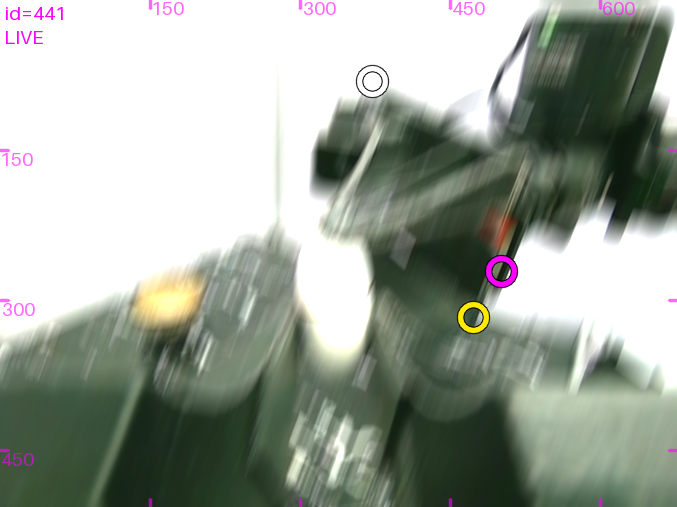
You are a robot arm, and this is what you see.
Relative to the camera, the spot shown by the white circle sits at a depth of thirty-two inches.
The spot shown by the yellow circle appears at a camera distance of eight inches.
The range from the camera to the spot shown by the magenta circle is eight inches.
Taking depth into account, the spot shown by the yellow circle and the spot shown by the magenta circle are one inch apart.
